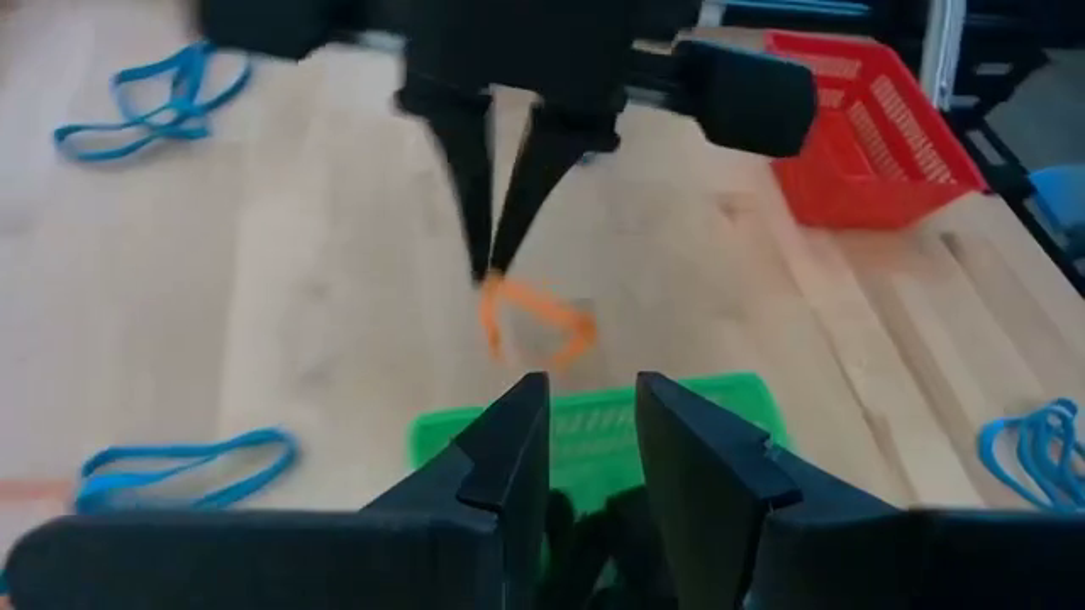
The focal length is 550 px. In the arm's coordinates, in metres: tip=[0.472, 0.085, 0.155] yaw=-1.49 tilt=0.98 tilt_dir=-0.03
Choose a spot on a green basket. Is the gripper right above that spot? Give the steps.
Green basket: at (594, 429)
Spot straight below the gripper: (512, 562)
Error right in the picture ~ 0.029 m
Error up in the picture ~ 0.049 m
Picture right, in the arm's axes = (cos(yaw), sin(yaw)) = (cos(-1.49), sin(-1.49)) = (0.081, -0.997)
Picture up, in the arm's axes = (-sin(yaw), cos(yaw)) = (0.997, 0.081)
Move = error right * picture right + error up * picture up = 0.029 * (0.081, -0.997) + 0.049 * (0.997, 0.081) = (0.051, -0.025) m
Goal = tip + move = (0.472, 0.085) + (0.051, -0.025) = (0.523, 0.060) m
Length of the move = sqrt(0.051**2 + (-0.025)**2) = 0.057 m
Lined up (within 0.02 m)? 0.057 >= 0.02, so no
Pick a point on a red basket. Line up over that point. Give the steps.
Red basket: at (879, 163)
Spot straight below the gripper: (512, 562)
Error right in the picture ~ 0.272 m
Error up in the picture ~ 0.292 m
Picture right, in the arm's axes = (cos(yaw), sin(yaw)) = (cos(-1.49), sin(-1.49)) = (0.081, -0.997)
Picture up, in the arm's axes = (-sin(yaw), cos(yaw)) = (0.997, 0.081)
Move = error right * picture right + error up * picture up = 0.272 * (0.081, -0.997) + 0.292 * (0.997, 0.081) = (0.313, -0.248) m
Goal = tip + move = (0.472, 0.085) + (0.313, -0.248) = (0.785, -0.163) m
Length of the move = sqrt(0.313**2 + (-0.248)**2) = 0.399 m
Lined up already (within 0.02 m)? 0.399 >= 0.02, so no
